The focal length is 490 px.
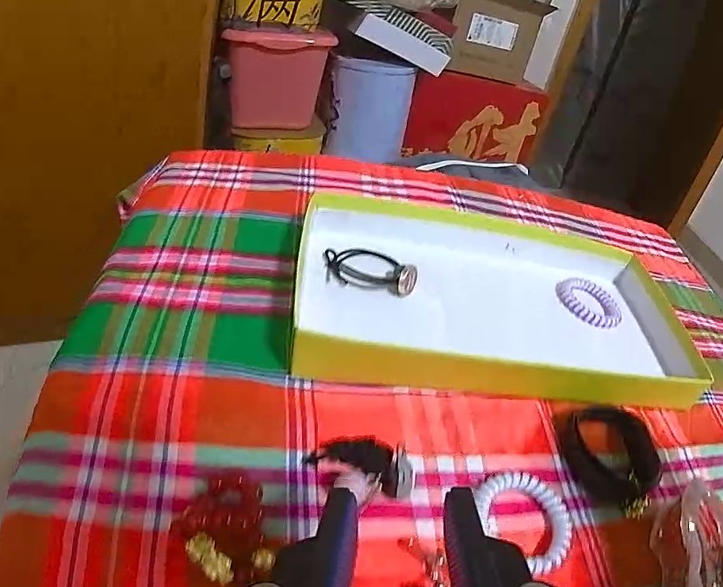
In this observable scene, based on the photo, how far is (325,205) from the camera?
13.93 inches

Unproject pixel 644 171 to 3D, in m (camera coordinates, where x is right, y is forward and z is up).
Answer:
(1.258, 1.914, 0.608)

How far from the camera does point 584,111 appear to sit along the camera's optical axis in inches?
67.28

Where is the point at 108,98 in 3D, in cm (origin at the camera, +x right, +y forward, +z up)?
(-36.7, 60.1, 29.5)

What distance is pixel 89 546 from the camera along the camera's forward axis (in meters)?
0.161

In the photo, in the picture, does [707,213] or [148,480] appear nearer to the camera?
[148,480]

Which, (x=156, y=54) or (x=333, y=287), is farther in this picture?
(x=156, y=54)

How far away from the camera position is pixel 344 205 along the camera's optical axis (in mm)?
356

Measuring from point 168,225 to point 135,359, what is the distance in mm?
138

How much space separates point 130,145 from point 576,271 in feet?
2.080

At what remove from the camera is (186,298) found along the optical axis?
0.288m

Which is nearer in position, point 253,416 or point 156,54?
point 253,416

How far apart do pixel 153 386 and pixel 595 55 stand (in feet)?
6.245

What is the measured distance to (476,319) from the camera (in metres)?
0.316

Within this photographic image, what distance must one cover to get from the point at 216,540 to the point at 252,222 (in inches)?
9.88

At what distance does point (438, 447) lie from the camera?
0.767ft

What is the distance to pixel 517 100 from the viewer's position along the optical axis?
1.183 meters
